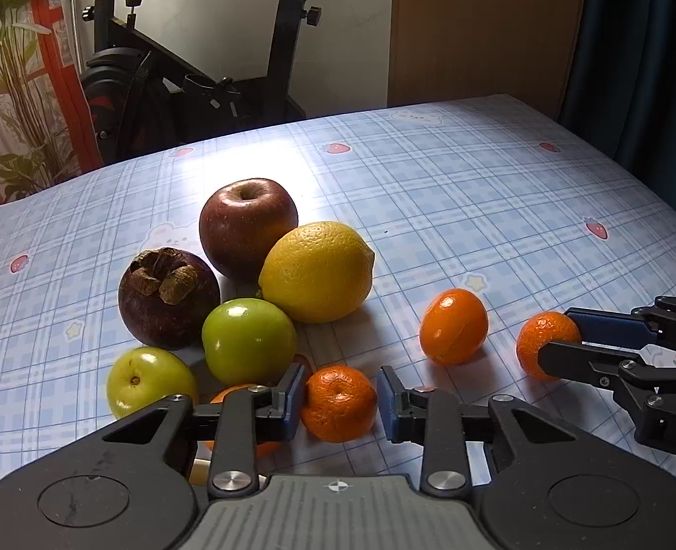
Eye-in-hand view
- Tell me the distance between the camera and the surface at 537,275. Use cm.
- Approximately 23.8 centimetres
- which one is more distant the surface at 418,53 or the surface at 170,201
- The surface at 418,53
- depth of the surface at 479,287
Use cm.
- Approximately 23.1 centimetres
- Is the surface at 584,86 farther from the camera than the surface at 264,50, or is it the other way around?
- The surface at 264,50
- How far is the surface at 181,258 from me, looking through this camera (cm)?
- Approximately 17.7 centimetres
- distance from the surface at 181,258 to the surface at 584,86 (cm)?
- Approximately 65.7 centimetres
